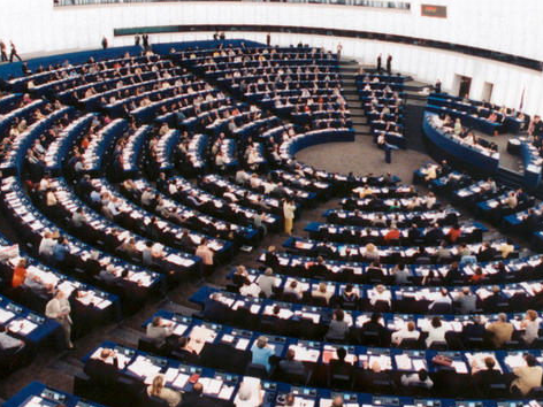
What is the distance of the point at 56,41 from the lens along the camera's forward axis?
1270 inches

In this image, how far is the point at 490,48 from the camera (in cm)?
2786

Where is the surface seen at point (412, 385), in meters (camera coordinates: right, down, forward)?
(2.21, 2.80, 8.45)

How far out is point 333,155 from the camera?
23.1 meters

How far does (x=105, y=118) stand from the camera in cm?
2224

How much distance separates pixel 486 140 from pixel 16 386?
67.7 ft

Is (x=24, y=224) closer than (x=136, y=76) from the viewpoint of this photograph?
Yes

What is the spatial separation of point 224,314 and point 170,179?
7560 mm

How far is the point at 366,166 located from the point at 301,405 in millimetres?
15117

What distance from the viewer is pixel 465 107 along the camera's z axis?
26.3 meters

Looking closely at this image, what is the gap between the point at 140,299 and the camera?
11193 millimetres

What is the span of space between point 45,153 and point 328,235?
32.4ft

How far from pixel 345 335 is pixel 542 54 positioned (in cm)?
2119

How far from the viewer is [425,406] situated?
787 cm

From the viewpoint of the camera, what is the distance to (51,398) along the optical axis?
803cm

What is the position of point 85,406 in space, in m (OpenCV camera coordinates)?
(-2.55, 2.79, 7.92)

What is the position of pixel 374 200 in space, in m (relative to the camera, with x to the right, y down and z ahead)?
(3.21, -0.13, 16.38)

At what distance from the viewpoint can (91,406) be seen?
7909mm

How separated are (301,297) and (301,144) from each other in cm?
1365

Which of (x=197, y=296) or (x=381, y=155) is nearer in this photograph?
(x=197, y=296)

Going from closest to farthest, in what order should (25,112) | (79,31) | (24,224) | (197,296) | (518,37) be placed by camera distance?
1. (197,296)
2. (24,224)
3. (25,112)
4. (518,37)
5. (79,31)

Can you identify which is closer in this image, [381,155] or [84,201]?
[84,201]

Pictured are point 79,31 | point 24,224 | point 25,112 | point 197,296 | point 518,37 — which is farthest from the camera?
point 79,31
